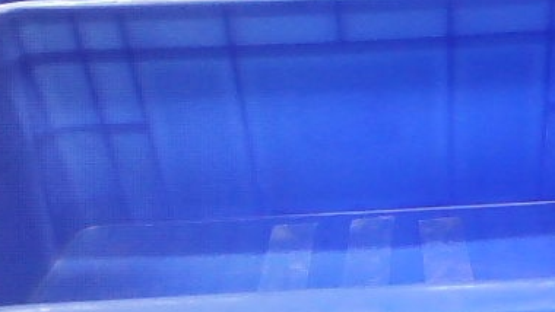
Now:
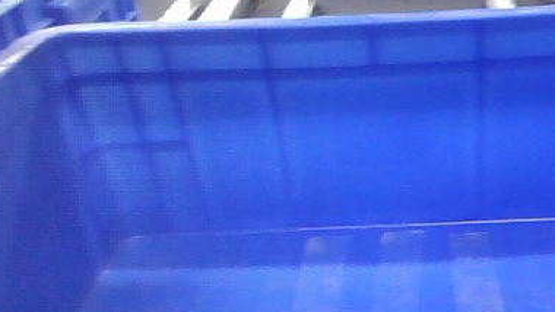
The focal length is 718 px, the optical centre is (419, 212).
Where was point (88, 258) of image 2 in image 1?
[42, 245]
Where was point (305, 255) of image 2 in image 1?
[271, 243]
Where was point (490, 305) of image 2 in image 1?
hidden
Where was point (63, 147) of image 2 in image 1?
[15, 127]
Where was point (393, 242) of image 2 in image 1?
[362, 229]
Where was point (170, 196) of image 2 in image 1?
[130, 182]
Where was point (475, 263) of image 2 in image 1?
[447, 246]
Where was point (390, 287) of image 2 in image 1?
[360, 271]
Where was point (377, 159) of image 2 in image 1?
[345, 141]
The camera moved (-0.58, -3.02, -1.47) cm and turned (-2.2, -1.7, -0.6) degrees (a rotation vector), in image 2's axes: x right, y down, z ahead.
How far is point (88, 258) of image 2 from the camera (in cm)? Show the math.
Match in image 1: (42, 245)
Lens distortion: small
Without the rotation = (42, 245) rotated by (2.2, 1.7, 0.6) degrees = (69, 213)
Disparity in y = 213 − 258 = -45 px
Pixels from centre = 213 − 212 = 1 px
Depth = (focal length × move down − pixels from centre × move ahead) / disparity = (718 × (-3.02) − 1 × (-1.47)) / (-45) = (-2168.36 − (-1.47)) / (-45) = -2166.89 / (-45) = 48.2 cm
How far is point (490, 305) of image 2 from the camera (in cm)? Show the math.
Match in image 1: hidden, so can't triangulate
Estimated depth ≈ 46.3 cm
